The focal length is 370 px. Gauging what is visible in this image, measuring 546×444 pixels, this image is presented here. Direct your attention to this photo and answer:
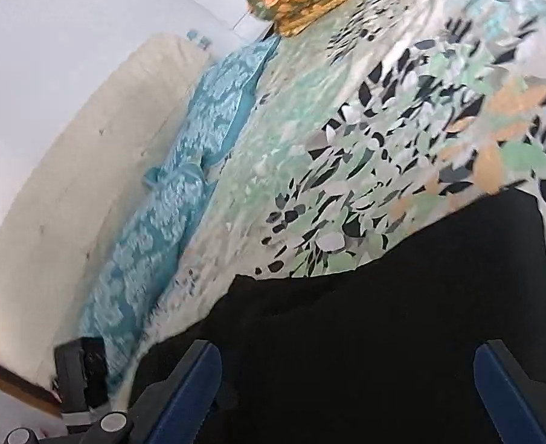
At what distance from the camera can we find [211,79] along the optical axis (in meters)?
1.528

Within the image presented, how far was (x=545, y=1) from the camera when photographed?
27.7cm

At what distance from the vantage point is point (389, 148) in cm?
40.0

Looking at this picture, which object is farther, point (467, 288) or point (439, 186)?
point (439, 186)

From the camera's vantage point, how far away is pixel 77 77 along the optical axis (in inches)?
58.86

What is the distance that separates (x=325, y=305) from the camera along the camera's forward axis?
297mm

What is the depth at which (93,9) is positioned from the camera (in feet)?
5.551

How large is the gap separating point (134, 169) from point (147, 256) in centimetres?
48.7

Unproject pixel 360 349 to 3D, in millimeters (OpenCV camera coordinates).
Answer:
(59, 89, 242)

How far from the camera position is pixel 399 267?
9.73 inches

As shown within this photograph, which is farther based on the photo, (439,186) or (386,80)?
(386,80)

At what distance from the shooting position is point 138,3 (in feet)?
6.346

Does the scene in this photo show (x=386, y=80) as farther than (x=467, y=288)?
Yes

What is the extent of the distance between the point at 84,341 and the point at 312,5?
1.162 metres

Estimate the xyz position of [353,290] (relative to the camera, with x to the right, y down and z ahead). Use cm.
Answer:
(6.1, 5.3, 27.6)

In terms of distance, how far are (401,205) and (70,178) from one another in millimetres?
1180

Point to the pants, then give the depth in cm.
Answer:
(398, 289), 23.8 cm

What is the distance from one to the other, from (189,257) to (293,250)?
45.0cm
